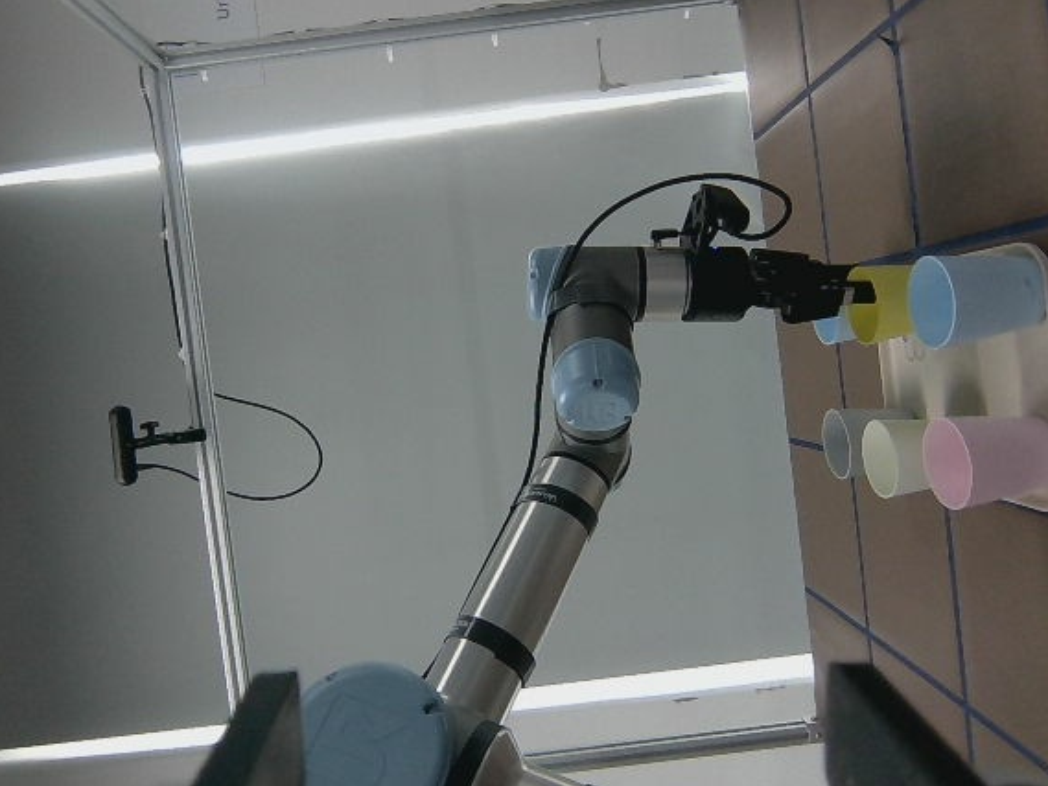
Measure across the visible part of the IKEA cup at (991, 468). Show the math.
Real size ≈ 6.5 cm
Edges: (988, 418), (994, 499)
Apparent size = √((994 − 988)² + (499 − 418)²) = 81 px
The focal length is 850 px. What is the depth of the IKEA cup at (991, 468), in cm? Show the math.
Depth = focal length × real size ÷ apparent size = 850 × 6.5 ÷ 81 = 68.2 cm
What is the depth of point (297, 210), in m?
2.215
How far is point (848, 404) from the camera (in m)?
1.114
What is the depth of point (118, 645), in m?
2.409
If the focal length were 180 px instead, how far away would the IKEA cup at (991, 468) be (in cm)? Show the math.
Depth = focal length × real size ÷ apparent size = 180 × 6.5 ÷ 81 = 14.4 cm
